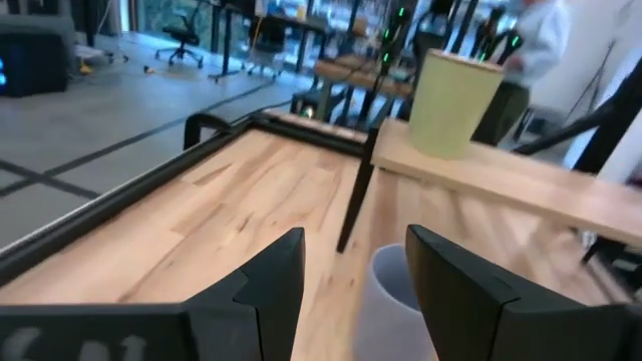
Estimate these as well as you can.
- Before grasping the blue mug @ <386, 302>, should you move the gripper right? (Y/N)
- Y
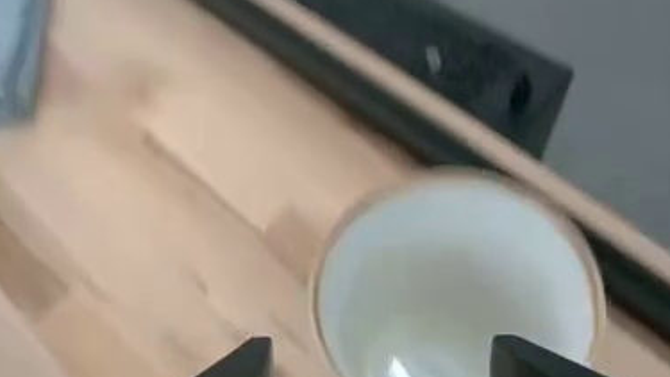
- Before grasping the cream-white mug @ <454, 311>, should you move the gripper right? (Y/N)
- Y
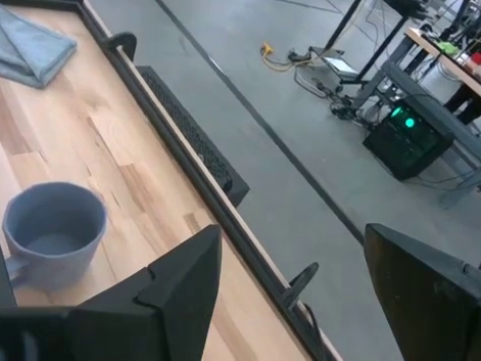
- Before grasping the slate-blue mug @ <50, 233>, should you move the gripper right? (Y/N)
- N
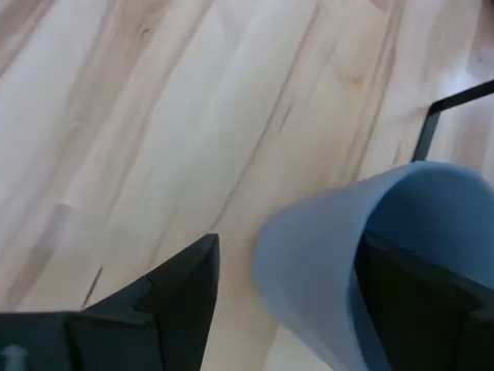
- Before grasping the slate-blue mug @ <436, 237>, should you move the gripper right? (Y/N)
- Y
